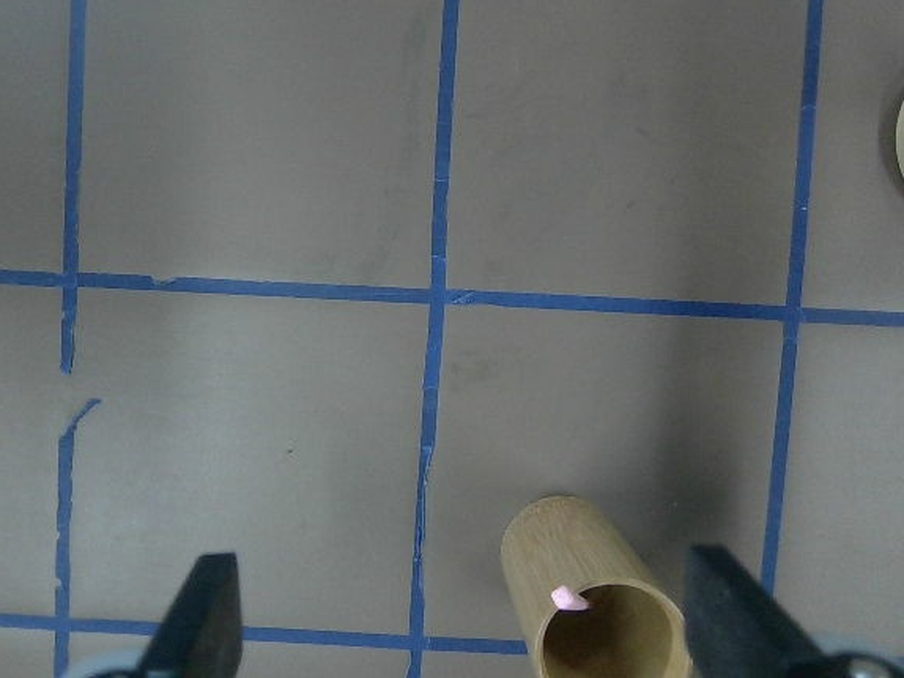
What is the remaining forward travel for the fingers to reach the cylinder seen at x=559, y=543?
around 25.2 cm
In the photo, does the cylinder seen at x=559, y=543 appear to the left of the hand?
no
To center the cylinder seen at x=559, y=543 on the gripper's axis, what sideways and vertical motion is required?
7.8 cm to the right, 11.1 cm down
